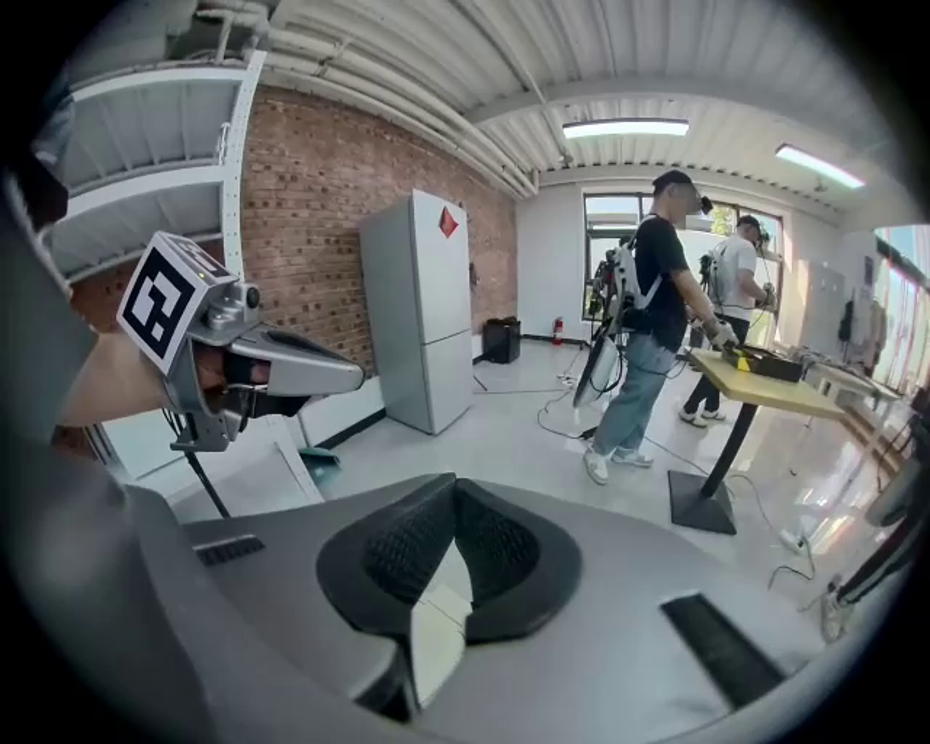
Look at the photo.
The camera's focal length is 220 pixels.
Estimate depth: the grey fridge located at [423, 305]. 1141 millimeters or so.
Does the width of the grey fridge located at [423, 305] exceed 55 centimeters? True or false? true
